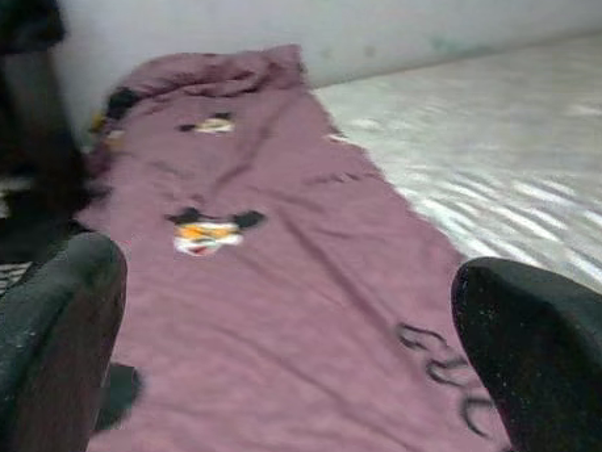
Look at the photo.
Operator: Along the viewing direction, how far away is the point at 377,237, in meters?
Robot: 0.642 meters.
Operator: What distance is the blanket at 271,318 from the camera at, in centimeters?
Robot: 52.1 centimeters.
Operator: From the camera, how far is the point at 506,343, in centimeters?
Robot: 8.8 centimeters.
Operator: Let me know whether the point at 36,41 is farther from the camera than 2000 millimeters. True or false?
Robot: False.
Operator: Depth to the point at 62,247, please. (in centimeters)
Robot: 8.9 centimeters.
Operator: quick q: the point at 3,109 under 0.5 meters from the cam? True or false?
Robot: False.
